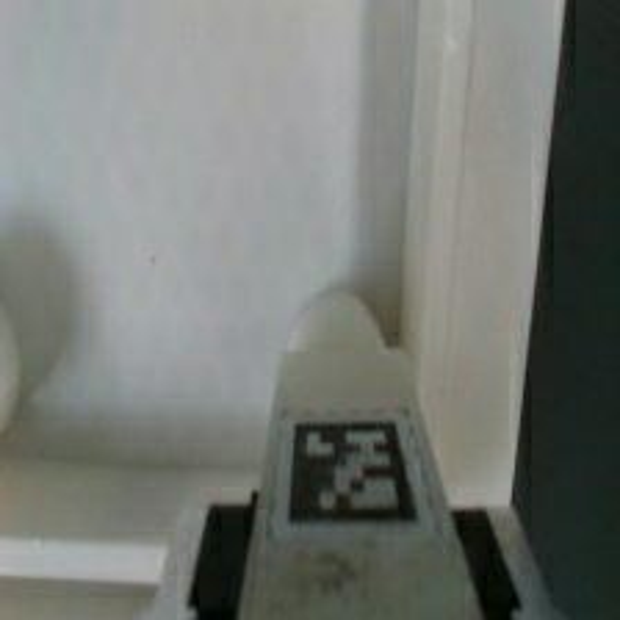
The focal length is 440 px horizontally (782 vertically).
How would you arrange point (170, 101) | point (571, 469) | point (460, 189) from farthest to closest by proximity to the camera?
point (571, 469)
point (170, 101)
point (460, 189)

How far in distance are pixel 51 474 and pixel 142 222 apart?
5.4cm

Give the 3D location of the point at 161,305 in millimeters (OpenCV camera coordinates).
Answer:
(-46, 0, 132)

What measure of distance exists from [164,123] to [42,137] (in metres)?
0.034

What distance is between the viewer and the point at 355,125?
0.410ft

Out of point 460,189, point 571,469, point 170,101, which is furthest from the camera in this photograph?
point 571,469

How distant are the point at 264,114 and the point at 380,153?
0.034 metres

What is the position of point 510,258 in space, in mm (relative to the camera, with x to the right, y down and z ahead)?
(47, -6, 105)

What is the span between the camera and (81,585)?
0.130 m

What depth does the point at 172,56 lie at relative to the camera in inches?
4.79

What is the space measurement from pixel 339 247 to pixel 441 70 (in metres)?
0.043

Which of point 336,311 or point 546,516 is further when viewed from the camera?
point 546,516

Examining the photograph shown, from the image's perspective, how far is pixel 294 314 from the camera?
0.437 ft

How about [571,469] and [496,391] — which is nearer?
[496,391]

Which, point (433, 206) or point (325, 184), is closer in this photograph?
point (433, 206)

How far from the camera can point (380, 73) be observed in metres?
0.123

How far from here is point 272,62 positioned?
122mm

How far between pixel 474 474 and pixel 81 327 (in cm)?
11.6

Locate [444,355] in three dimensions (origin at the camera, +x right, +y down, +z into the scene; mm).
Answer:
(32, 7, 109)

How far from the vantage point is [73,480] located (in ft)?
0.447

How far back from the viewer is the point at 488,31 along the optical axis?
0.321ft

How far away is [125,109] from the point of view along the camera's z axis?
0.124 meters

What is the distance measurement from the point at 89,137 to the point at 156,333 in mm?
36
